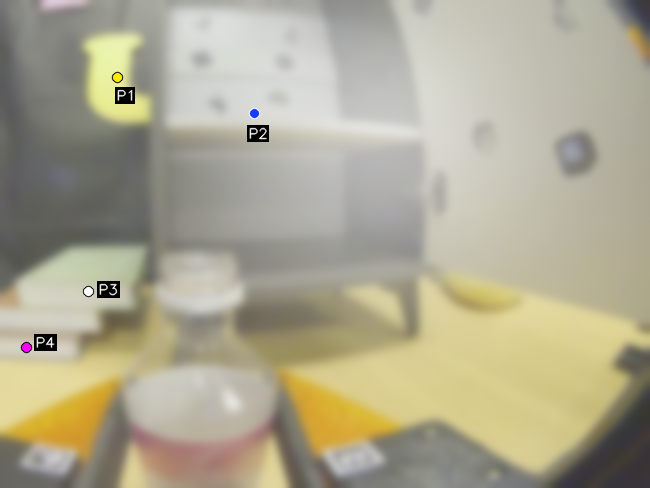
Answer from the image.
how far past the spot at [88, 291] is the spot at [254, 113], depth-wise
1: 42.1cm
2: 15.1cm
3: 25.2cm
3
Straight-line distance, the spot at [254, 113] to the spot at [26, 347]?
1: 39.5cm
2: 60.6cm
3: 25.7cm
2
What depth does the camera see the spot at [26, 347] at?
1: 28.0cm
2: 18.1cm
1
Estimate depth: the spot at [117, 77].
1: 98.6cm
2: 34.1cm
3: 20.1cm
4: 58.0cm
4
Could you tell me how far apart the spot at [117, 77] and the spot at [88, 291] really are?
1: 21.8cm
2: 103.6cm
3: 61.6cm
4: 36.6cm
3
